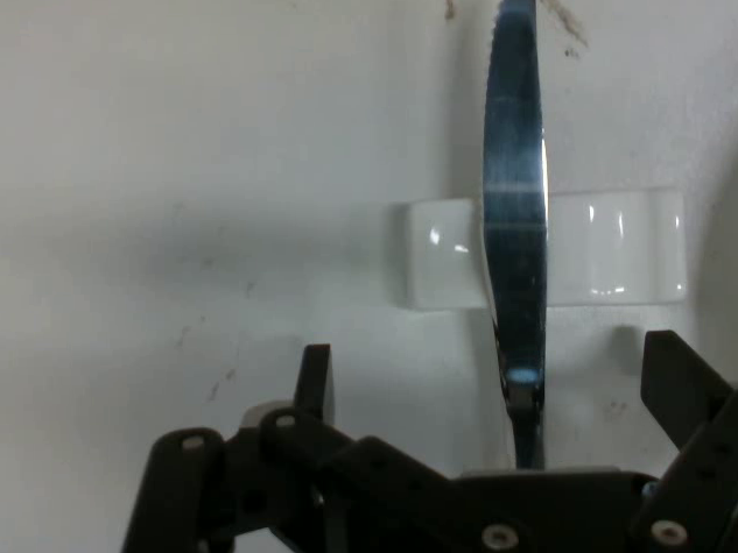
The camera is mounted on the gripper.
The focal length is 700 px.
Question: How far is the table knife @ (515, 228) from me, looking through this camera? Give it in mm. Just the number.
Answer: 188

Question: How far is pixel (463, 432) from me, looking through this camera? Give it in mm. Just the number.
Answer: 209

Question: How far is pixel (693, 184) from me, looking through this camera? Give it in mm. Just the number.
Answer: 203

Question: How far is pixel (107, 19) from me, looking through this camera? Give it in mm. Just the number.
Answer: 221

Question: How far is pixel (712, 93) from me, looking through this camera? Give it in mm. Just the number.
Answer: 203

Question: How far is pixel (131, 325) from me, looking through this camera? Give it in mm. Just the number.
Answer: 220

